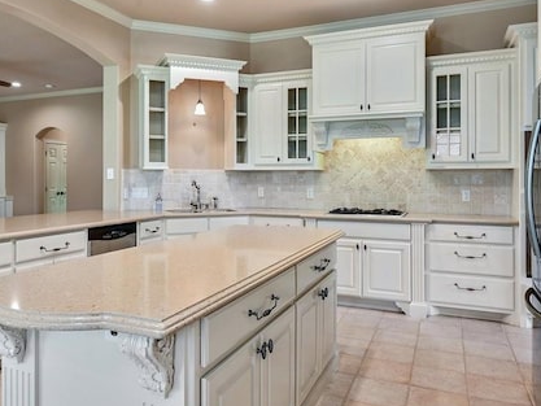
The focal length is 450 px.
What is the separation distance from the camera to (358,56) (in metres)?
4.36

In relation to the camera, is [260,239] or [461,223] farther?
[461,223]

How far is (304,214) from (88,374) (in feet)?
10.8

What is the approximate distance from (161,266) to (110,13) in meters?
3.66

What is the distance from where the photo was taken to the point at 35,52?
5.76 meters

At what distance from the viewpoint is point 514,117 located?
4001mm

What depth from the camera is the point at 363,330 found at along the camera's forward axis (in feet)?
12.3

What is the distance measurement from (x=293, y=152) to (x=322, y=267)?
2.58m

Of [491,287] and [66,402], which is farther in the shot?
[491,287]

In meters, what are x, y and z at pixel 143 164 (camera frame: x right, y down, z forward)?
(-1.32, -0.40, 4.58)

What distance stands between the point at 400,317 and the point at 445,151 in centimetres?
158

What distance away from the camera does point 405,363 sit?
309 cm

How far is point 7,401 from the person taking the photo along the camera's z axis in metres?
1.37

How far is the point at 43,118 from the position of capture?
8.49 meters

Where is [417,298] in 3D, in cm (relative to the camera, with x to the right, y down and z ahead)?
(129, 85, 409)

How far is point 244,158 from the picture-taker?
503 cm

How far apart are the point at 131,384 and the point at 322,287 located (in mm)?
1436

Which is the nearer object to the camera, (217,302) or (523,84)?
(217,302)

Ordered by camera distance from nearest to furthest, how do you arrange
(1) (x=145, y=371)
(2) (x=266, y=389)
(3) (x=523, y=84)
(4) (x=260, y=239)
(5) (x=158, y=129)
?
(1) (x=145, y=371), (2) (x=266, y=389), (4) (x=260, y=239), (3) (x=523, y=84), (5) (x=158, y=129)

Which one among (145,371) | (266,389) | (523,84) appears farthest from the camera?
(523,84)

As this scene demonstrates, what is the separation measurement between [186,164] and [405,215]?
242 cm

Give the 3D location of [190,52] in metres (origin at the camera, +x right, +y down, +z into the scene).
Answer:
(-0.90, -1.68, 4.97)

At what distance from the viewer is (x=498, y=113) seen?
407 centimetres
